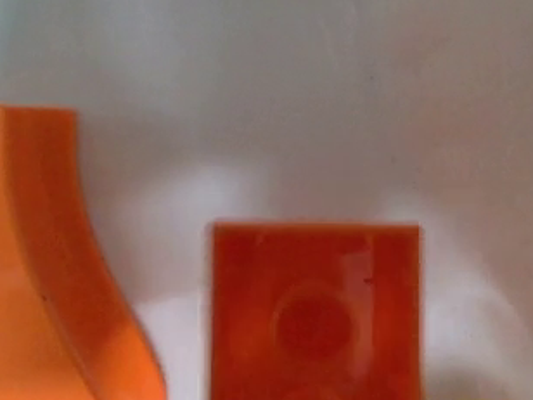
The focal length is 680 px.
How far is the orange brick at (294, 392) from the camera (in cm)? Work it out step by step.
True span ≈ 3.6 cm
Opposite edges: (211, 392), (420, 394)
Span in the image = √((420 - 211)² + (394 - 392)²) = 209 px
Distance from the camera = focal length × true span / span in the image = 680 × 3.6 / 209 = 11.7 cm
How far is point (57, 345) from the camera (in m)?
0.107
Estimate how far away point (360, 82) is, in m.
0.135
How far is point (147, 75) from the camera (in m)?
0.136
